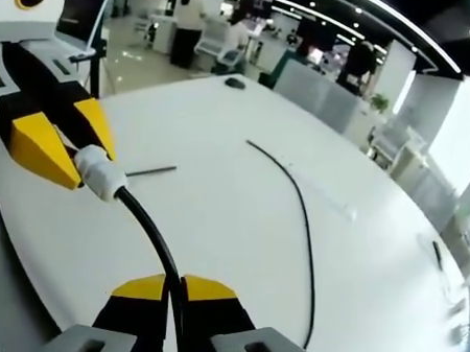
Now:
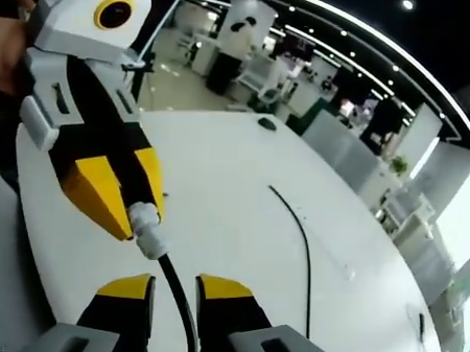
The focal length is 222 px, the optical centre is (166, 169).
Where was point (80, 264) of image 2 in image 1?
[66, 257]
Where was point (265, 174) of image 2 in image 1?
[240, 131]
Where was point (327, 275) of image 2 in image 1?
[327, 218]
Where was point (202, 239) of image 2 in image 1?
[184, 206]
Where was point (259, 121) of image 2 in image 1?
[226, 82]
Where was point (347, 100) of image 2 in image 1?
[314, 48]
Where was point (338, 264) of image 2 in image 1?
[337, 206]
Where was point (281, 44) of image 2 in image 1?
[240, 8]
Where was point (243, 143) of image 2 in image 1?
[213, 106]
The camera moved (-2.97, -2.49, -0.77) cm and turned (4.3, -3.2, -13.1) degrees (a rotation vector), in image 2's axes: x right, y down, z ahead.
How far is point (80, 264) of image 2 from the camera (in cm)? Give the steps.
Match in image 1: (66, 257)
Lens distortion: too large to triangulate
Depth ≈ 27.4 cm
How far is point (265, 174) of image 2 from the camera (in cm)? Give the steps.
Match in image 1: (240, 131)
Lens distortion: too large to triangulate
Depth ≈ 60.8 cm
